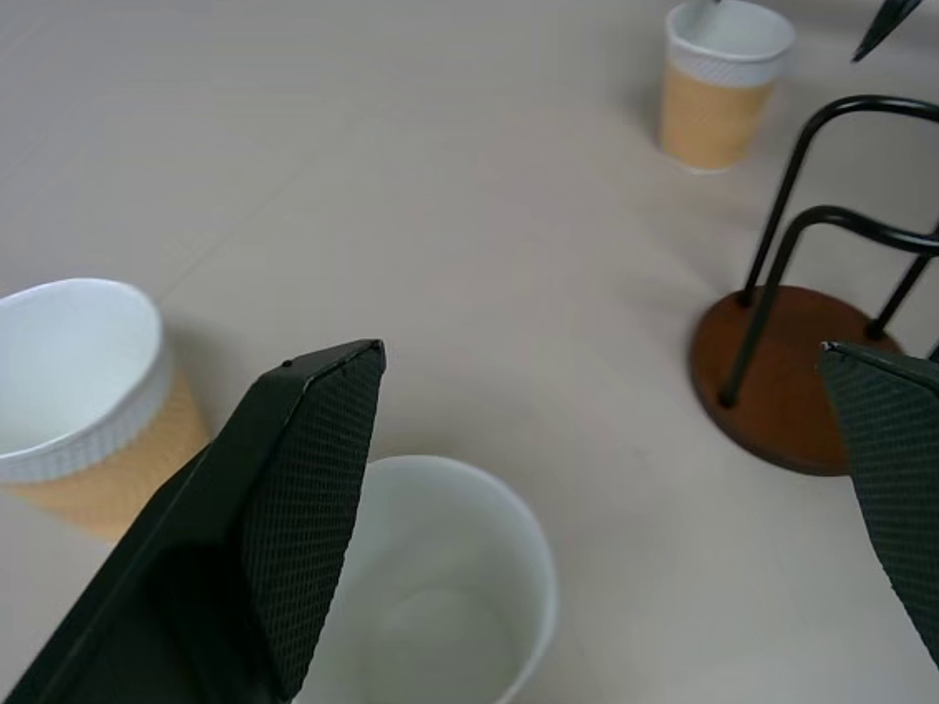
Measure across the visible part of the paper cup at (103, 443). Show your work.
Actual span ≈ 9.4 cm
Edges: (103, 281), (103, 535)
Span in the image = 535 − 281 = 254 px
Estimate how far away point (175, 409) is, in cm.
23.3
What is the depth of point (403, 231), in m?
0.380
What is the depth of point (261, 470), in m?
0.063
